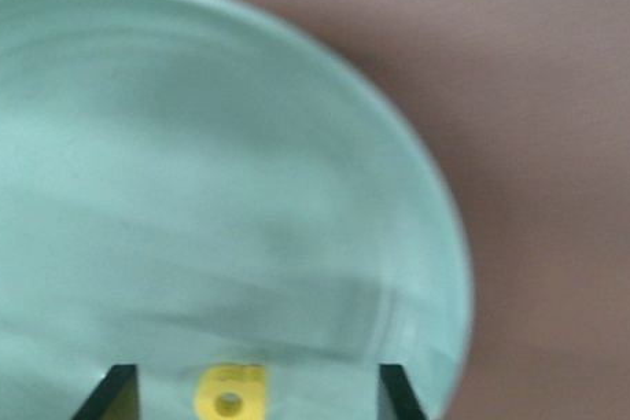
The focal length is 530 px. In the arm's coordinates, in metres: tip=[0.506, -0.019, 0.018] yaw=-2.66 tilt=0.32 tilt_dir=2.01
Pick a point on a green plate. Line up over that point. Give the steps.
Green plate: at (111, 168)
Spot straight below the gripper: (261, 341)
Offset right in the image ≈ -0.044 m
Offset up in the image ≈ 0.063 m
Image right, in the arm's axes = (cos(yaw), sin(yaw)) = (cos(-2.66), sin(-2.66)) = (-0.886, -0.463)
Image up, in the arm's axes = (-sin(yaw), cos(yaw)) = (0.463, -0.886)
Move = offset right · image right + offset up · image up = -0.044 · (-0.886, -0.463) + 0.063 · (0.463, -0.886) = (0.068, -0.035) m
New position = tip + move = (0.506, -0.019) + (0.068, -0.035) = (0.574, -0.054) m
Distance to move = √(0.068² + (-0.035)²) = 0.076 m
Lined up before the move (within 0.02 m)? 0.076 ≥ 0.02, so no
